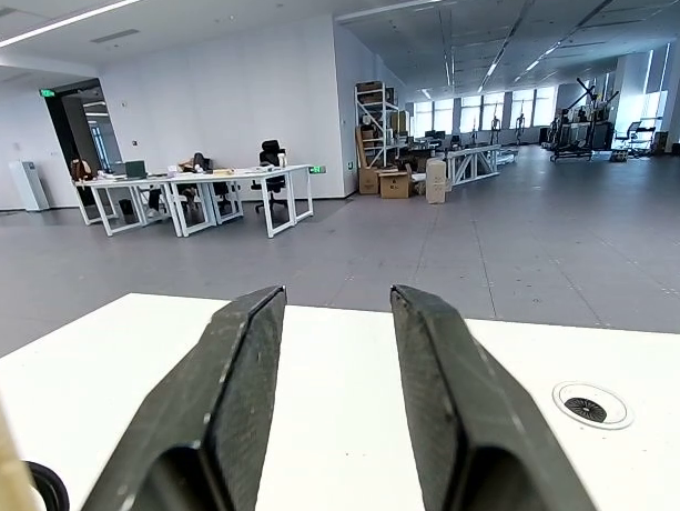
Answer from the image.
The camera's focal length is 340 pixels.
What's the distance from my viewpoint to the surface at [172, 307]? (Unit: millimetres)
About 555 mm.
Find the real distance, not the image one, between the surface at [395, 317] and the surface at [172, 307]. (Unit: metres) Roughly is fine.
About 0.55 m.
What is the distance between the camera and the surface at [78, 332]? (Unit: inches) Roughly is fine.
About 20 in.
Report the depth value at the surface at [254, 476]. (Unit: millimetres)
About 66 mm.
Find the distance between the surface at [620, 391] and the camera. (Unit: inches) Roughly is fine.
About 11 in.
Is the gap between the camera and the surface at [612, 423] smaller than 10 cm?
No.
